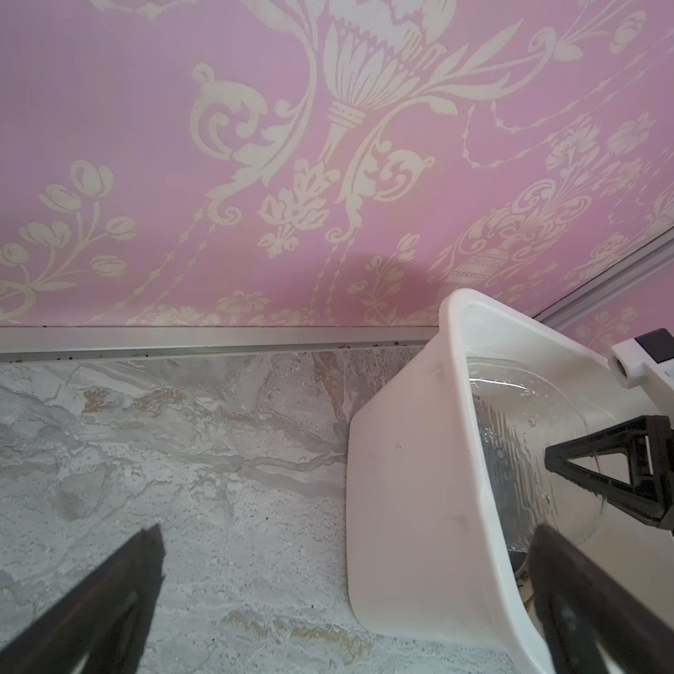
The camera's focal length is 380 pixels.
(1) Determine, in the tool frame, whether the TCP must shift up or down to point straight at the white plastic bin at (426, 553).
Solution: down
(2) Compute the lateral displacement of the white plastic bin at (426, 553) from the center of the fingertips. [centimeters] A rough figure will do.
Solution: 5 centimeters right
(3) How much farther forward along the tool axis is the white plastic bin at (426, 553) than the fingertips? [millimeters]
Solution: 89 millimeters
